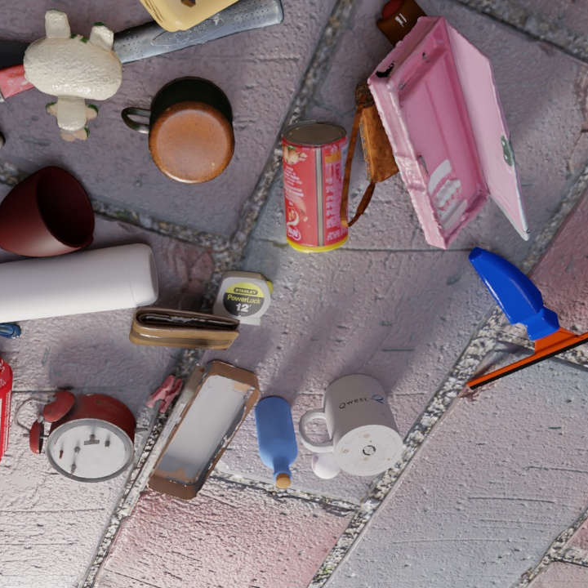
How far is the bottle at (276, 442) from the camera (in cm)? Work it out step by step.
Edges: (269, 396), (285, 488)
Actual size: about 11.6 cm
Size in the image = sqrt((285 - 269)^2 + (488 - 396)^2) = 93 px
Focal length: about 750 px
Distance from the camera = focal length * actual size / size in the image = 750 * 11.6 / 93 = 93.5 cm
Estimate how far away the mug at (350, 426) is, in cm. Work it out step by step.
Edges: (354, 373), (354, 475)
Actual size: about 12.7 cm
Size in the image = 475 - 373 = 102 px
Distance from the camera = focal length * actual size / size in the image = 750 * 12.7 / 102 = 93.4 cm
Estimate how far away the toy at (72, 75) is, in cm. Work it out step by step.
Edges: (63, 12), (64, 139)
Actual size: about 11.5 cm
Size in the image = sqrt((64 - 63)^2 + (139 - 12)^2) = 127 px
Distance from the camera = focal length * actual size / size in the image = 750 * 11.5 / 127 = 67.9 cm
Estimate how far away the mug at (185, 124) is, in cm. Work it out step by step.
Edges: (163, 85), (217, 176)
Actual size: about 10.2 cm
Size in the image = sqrt((217 - 163)^2 + (176 - 85)^2) = 106 px
Distance from the camera = focal length * actual size / size in the image = 750 * 10.2 / 106 = 72.2 cm
